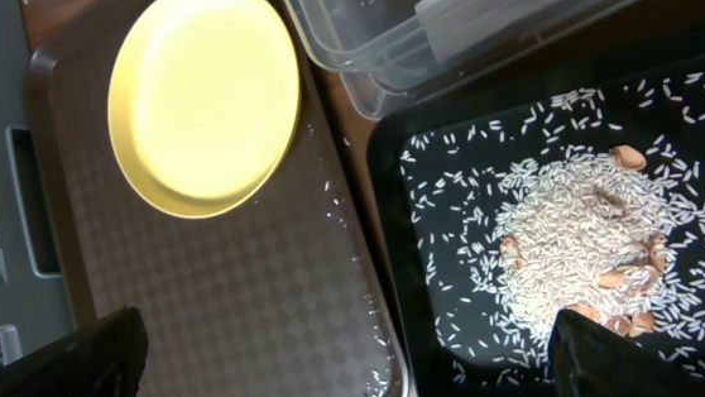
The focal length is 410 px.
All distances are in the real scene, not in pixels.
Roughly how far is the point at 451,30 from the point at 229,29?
18.7 cm

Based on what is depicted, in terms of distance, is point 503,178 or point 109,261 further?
point 109,261

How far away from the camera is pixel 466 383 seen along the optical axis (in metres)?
0.261

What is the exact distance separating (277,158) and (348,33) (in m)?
0.111

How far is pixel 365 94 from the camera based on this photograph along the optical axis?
0.282 m

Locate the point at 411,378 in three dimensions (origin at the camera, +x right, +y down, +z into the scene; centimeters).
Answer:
(3.9, 11.9, 27.2)

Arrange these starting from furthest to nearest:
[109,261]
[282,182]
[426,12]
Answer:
[109,261] → [282,182] → [426,12]

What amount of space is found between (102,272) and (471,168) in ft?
1.116

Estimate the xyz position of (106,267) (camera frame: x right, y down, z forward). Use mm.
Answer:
(-228, 64, 373)

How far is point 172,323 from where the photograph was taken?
34.7cm

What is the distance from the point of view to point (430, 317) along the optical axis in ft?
0.886

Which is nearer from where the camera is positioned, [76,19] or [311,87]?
[311,87]

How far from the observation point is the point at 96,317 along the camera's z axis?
14.91 inches

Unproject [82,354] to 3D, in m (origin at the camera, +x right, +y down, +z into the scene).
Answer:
(-0.048, 0.028, 0.072)

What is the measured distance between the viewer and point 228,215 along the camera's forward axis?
1.067 ft

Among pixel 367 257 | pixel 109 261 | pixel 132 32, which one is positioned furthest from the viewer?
pixel 109 261

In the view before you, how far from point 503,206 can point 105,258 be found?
1.139 ft

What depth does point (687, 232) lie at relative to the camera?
0.217 meters

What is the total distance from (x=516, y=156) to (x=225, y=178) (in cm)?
21.1

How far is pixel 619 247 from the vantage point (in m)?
0.229

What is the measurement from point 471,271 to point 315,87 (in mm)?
165

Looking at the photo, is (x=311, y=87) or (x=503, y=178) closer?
(x=503, y=178)

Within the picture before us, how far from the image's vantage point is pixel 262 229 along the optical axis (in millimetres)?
314
